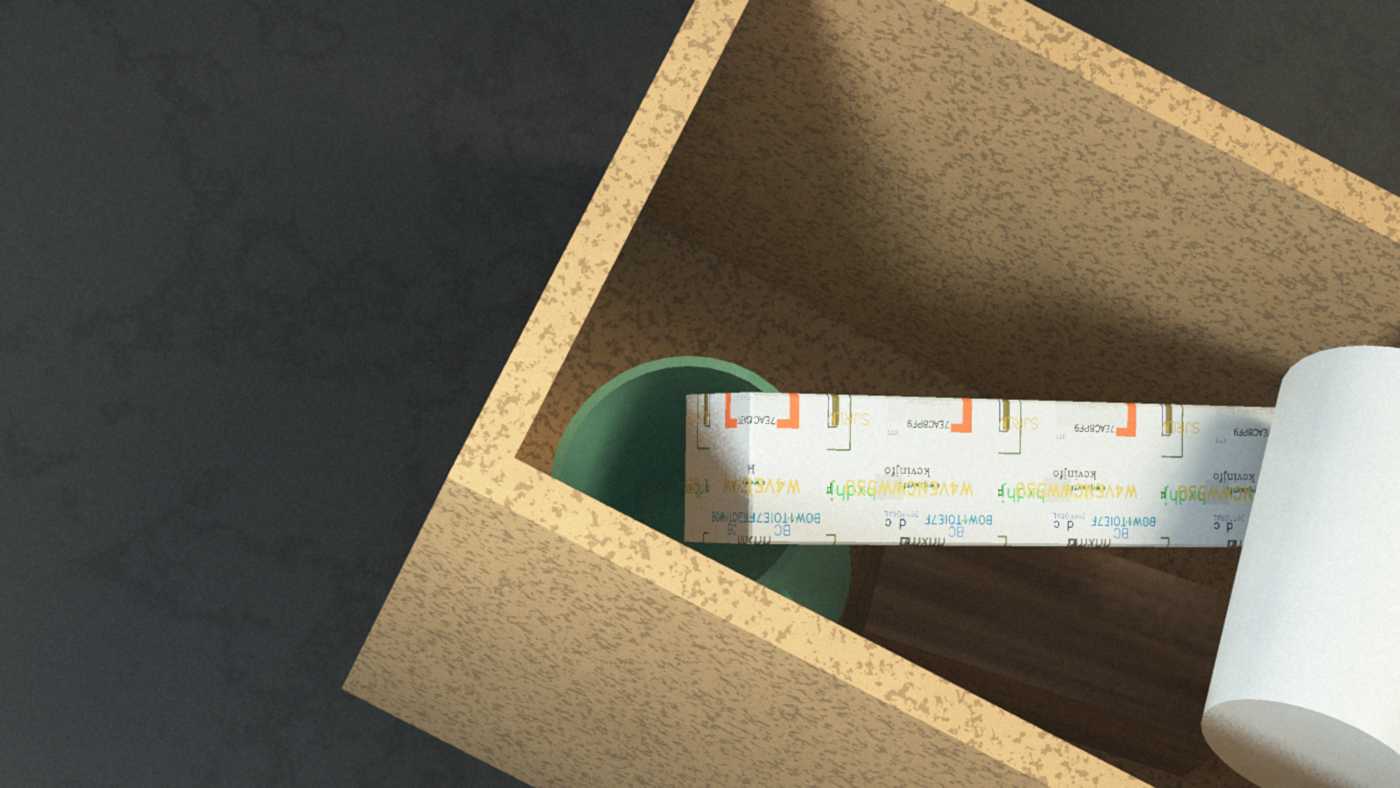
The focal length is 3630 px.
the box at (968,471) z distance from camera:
1002 millimeters
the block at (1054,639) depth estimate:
1129 millimeters
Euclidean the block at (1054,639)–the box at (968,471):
144 millimeters
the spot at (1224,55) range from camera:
1260 millimeters
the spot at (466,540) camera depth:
953 millimeters
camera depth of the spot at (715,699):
978 millimeters
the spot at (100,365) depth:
1137 millimeters
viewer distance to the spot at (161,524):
1125 millimeters
